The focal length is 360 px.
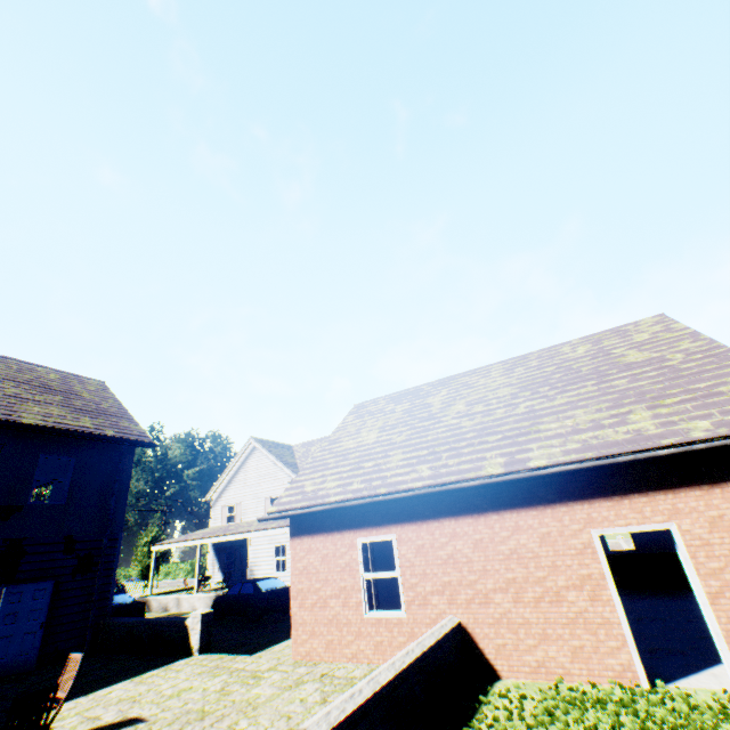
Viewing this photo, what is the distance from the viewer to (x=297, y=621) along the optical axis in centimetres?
887

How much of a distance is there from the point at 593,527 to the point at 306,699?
19.3 ft

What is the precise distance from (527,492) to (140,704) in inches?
334

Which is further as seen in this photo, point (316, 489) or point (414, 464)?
point (316, 489)

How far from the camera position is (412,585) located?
25.6 ft

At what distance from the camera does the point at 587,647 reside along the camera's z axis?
609 cm

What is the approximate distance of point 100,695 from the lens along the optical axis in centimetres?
771

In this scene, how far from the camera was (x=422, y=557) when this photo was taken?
787 cm

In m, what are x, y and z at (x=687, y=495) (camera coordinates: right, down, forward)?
(5.36, 2.17, 6.07)

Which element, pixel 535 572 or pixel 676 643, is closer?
pixel 535 572

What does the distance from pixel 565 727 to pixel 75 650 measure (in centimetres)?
1439

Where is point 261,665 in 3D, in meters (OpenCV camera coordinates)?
(-2.38, 6.93, 8.41)

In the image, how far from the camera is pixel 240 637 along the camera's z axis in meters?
13.7

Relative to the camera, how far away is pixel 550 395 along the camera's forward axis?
31.3ft

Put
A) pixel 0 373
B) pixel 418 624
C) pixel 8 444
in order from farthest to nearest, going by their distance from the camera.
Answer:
pixel 0 373 > pixel 8 444 > pixel 418 624

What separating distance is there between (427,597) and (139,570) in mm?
42713

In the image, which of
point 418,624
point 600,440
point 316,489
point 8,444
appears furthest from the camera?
point 8,444

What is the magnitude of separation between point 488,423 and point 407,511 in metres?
3.10

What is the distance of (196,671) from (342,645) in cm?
360

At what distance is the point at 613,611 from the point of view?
6.07m

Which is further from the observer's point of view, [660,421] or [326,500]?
[326,500]

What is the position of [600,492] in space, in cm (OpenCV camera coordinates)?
(430, 232, 666)

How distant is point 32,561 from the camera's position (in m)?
11.4
